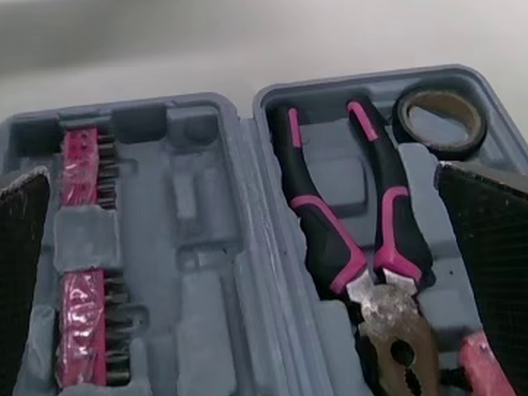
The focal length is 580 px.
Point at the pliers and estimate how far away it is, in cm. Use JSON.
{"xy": [395, 342], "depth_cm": 20.9}
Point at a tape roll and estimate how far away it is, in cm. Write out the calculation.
Pixel: (442, 107)
Opposite edges: (395, 103), (483, 139)
Apparent size = √((483 − 395)² + (139 − 103)²) = 95 px
True size ≈ 4.4 cm
Depth = focal length × true size ÷ apparent size = 580 × 4.4 ÷ 95 = 26.9 cm
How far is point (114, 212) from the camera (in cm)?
25.1
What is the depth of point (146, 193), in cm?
26.6
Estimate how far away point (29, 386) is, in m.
0.209
